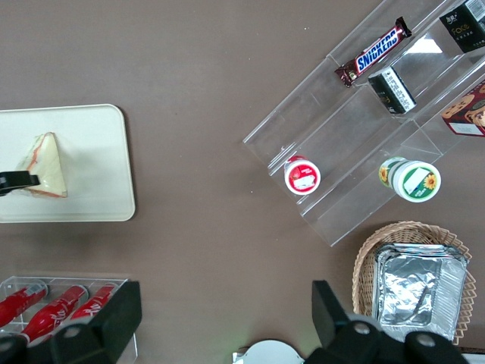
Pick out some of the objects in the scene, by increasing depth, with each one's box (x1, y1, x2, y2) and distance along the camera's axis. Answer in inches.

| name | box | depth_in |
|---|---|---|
| white plastic cup | [379, 157, 441, 202] | 14.4 |
| small black box | [368, 67, 416, 114] | 16.3 |
| white plastic cup | [284, 155, 321, 196] | 16.6 |
| chocolate bar | [335, 17, 411, 87] | 19.5 |
| clear acrylic shelf | [244, 0, 485, 245] | 23.4 |
| woven wicker basket | [352, 221, 476, 345] | 24.4 |
| white rectangular tray | [0, 104, 135, 223] | 24.9 |

